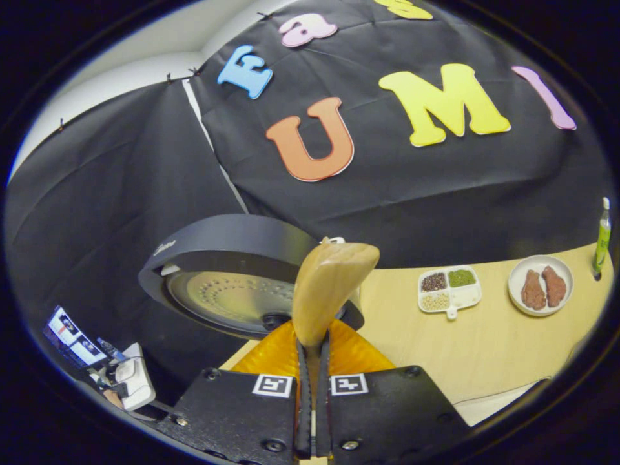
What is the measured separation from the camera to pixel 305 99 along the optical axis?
22.83 inches

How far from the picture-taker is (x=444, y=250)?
0.577 m

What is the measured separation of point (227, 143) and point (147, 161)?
440 mm

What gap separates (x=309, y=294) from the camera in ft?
0.301

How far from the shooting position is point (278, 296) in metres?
0.185

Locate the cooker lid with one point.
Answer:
(230, 285)

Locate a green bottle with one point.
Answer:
(603, 235)

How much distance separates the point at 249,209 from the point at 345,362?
834 millimetres

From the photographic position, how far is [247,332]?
0.249m

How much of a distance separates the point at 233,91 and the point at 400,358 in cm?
111.3

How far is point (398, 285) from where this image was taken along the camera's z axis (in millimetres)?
531

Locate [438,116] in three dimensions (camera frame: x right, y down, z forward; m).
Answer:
(0.369, -0.380, 0.415)

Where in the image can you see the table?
(476, 349)

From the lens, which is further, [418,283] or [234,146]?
[234,146]

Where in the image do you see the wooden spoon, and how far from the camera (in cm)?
(330,285), 8.9 cm

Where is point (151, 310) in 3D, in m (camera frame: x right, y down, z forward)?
(-0.834, 0.458, 0.771)

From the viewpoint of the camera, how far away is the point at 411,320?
1.299ft

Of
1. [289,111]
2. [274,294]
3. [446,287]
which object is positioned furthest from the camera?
[289,111]

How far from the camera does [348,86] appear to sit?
0.497 m

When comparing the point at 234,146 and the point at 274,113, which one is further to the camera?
the point at 234,146

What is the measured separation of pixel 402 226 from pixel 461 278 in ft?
0.909
